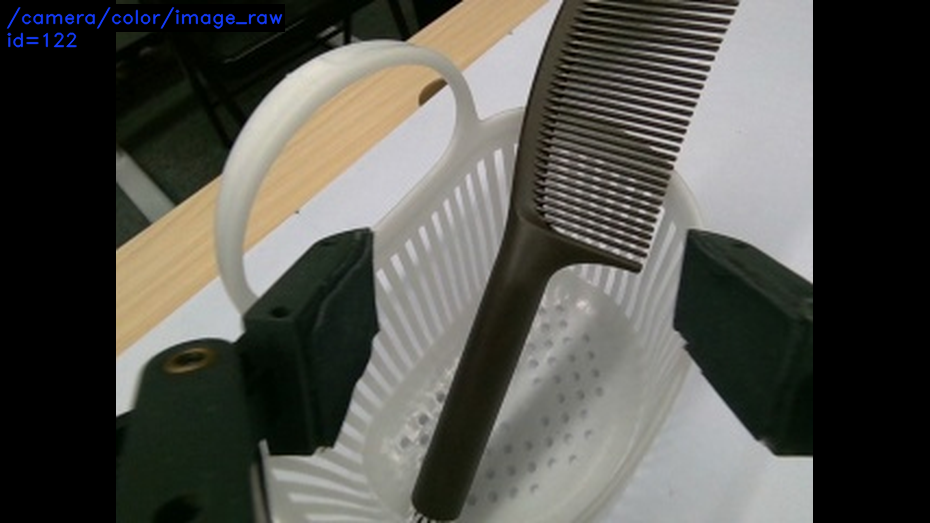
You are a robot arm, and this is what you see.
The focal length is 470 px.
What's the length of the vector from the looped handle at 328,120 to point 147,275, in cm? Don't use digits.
fifteen centimetres
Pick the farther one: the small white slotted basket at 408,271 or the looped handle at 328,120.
the looped handle
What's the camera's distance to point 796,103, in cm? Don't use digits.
twenty-seven centimetres
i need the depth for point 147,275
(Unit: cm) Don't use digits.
thirty centimetres
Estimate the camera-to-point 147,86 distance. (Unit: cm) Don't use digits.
one hundred fifty-nine centimetres
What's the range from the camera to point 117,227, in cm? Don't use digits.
one hundred twenty-five centimetres
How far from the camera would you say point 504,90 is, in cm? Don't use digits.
thirty-one centimetres
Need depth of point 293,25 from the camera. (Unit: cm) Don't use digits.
eighty-seven centimetres
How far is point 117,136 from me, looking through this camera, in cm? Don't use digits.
one hundred forty-six centimetres
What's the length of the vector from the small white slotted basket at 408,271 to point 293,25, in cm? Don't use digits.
eighty-seven centimetres
